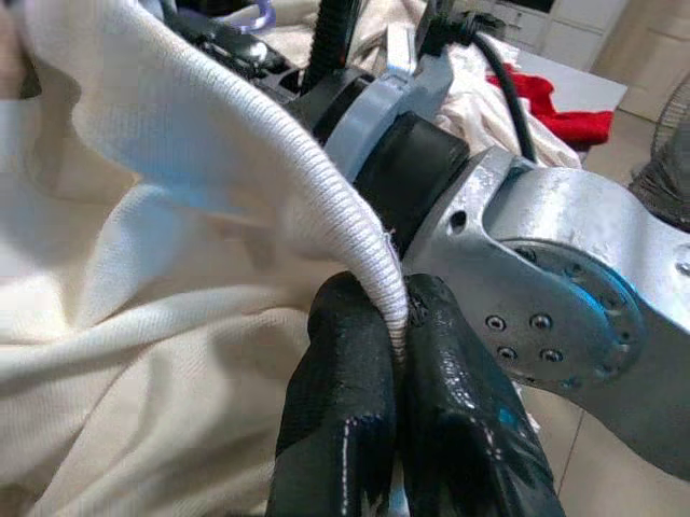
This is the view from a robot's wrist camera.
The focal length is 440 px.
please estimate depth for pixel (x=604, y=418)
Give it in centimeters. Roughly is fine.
15 centimeters
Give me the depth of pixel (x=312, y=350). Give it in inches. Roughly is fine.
3 inches
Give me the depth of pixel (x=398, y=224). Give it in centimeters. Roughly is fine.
14 centimeters
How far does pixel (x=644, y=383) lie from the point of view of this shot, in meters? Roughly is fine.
0.13 meters
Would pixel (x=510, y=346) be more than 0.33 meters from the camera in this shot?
No
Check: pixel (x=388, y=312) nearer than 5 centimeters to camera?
No
